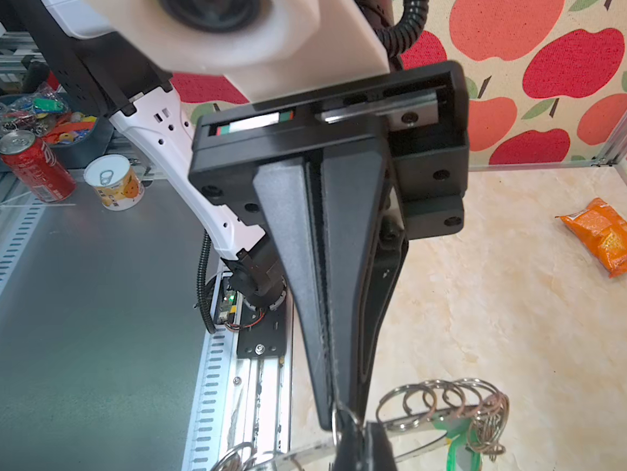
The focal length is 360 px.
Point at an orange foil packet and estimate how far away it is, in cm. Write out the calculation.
Location: (618, 245)
Opposite edges: (590, 251), (625, 220)
Apparent span = √((625 - 590)² + (251 - 220)²) = 47 px
True span ≈ 8.5 cm
Depth = focal length · true span / apparent span = 360 · 8.5 / 47 = 65.1 cm
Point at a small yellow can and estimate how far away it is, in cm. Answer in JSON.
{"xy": [110, 176], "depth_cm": 65.0}
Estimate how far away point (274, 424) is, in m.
0.492
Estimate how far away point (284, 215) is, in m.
0.119
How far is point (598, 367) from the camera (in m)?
0.553
